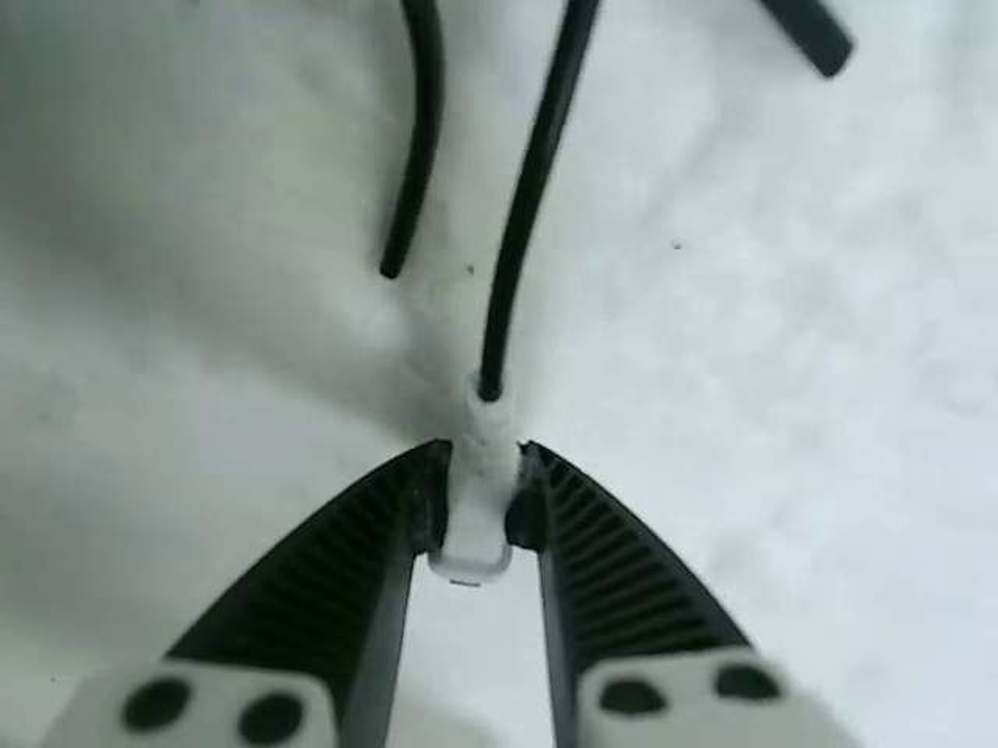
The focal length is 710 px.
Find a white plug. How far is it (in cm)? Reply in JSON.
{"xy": [484, 476], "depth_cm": 12.2}
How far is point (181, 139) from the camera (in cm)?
9.6
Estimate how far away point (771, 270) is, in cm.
10.4
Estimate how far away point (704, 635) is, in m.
0.085
